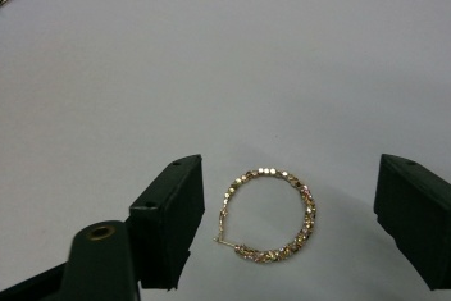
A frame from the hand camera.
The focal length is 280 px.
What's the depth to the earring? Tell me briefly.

Around 11.9 centimeters.

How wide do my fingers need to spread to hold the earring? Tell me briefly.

Around 4.3 centimeters across.

